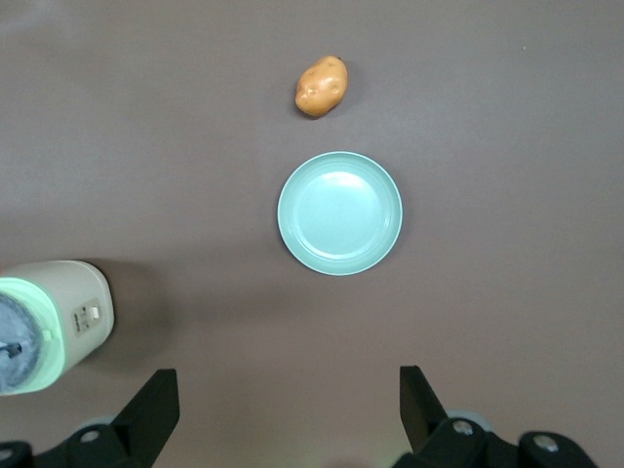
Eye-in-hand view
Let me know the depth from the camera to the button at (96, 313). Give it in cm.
58.6
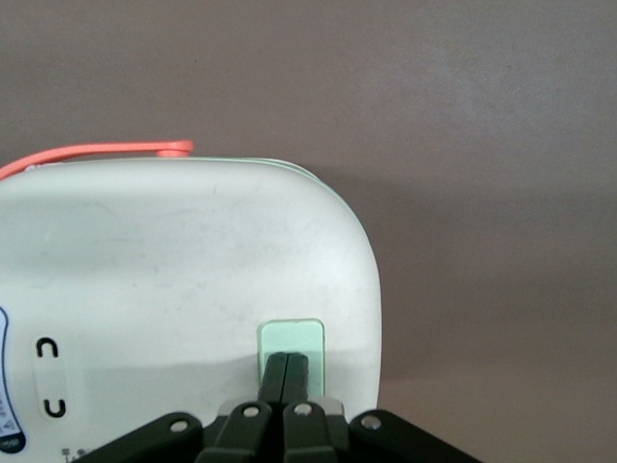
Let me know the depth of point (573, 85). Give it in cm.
31.5
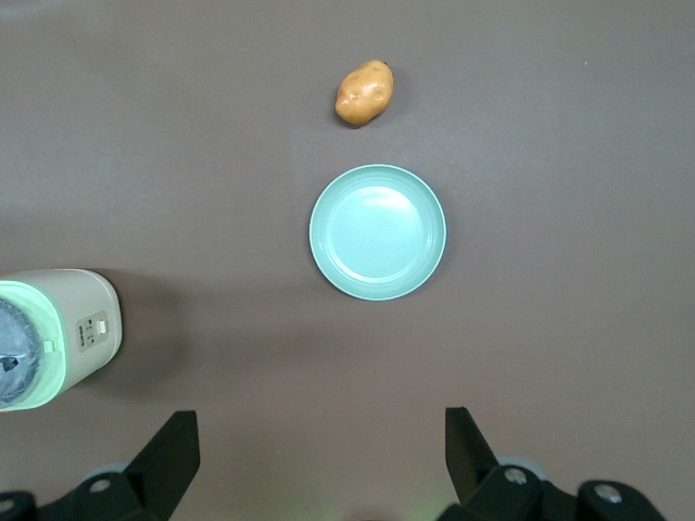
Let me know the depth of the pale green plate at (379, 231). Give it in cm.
62.3
